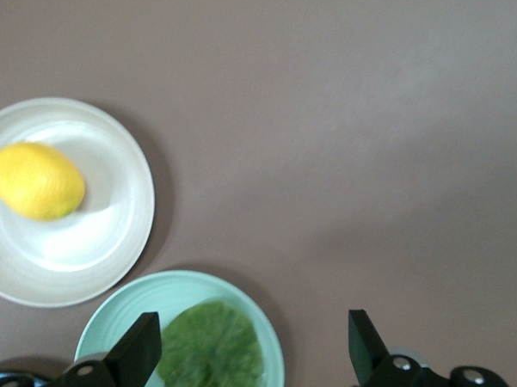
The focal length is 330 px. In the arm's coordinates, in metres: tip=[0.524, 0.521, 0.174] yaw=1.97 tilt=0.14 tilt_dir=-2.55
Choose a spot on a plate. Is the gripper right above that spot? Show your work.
Plate: at (62, 262)
Going straight down, the gripper lands at: (270, 259)
Offset right in the picture ~ -0.205 m
Offset up in the picture ~ 0.001 m
Picture right, in the arm's axes = (cos(yaw), sin(yaw)) = (cos(1.97), sin(1.97)) = (-0.389, 0.921)
Picture up, in the arm's axes = (-sin(yaw), cos(yaw)) = (-0.921, -0.389)
Move = offset right * picture right + offset up * picture up = -0.205 * (-0.389, 0.921) + 0.001 * (-0.921, -0.389) = (0.079, -0.189) m
Target = tip + move = (0.524, 0.521) + (0.079, -0.189) = (0.603, 0.332) m
Distance to move = sqrt(0.079**2 + (-0.189)**2) = 0.205 m
Lined up (within 0.02 m)? 0.205 >= 0.02, so no
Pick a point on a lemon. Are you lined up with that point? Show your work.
Lemon: at (43, 187)
Going straight down, the gripper lands at: (270, 259)
Offset right in the picture ~ -0.187 m
Offset up in the picture ~ 0.071 m
Picture right, in the arm's axes = (cos(yaw), sin(yaw)) = (cos(1.97), sin(1.97)) = (-0.389, 0.921)
Picture up, in the arm's axes = (-sin(yaw), cos(yaw)) = (-0.921, -0.389)
Move = offset right * picture right + offset up * picture up = -0.187 * (-0.389, 0.921) + 0.071 * (-0.921, -0.389) = (0.007, -0.200) m
Target = tip + move = (0.524, 0.521) + (0.007, -0.200) = (0.531, 0.321) m
Distance to move = sqrt(0.007**2 + (-0.200)**2) = 0.200 m
Lined up (within 0.02 m)? 0.200 >= 0.02, so no
